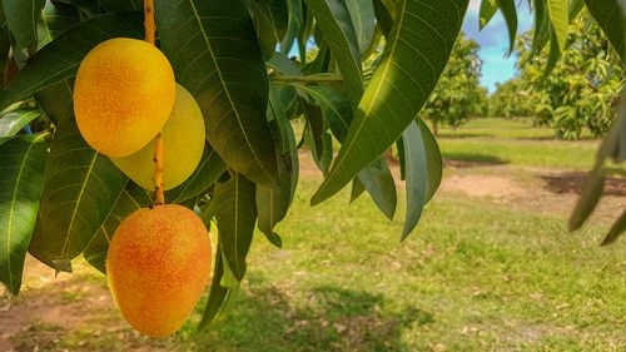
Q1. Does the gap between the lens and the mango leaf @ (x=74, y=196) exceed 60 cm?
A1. Yes

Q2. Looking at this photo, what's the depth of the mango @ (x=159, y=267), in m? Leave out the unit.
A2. 0.849

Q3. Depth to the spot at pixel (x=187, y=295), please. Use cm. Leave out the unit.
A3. 85.6

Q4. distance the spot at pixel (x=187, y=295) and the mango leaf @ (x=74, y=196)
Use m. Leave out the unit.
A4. 0.174

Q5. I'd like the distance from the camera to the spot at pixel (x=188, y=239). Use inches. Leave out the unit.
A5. 33.5

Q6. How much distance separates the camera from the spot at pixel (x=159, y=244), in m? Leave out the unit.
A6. 0.846

